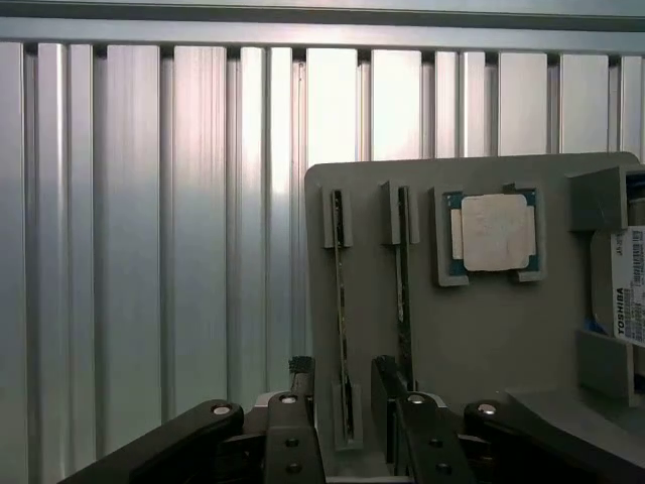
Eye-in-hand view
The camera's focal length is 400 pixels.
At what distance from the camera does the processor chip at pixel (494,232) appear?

0.222 metres

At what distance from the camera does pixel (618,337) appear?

0.212 metres

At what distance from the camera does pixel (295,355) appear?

0.239 metres

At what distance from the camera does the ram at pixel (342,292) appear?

0.225 metres

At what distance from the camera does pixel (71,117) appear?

0.233 metres

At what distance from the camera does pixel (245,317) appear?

0.237 metres

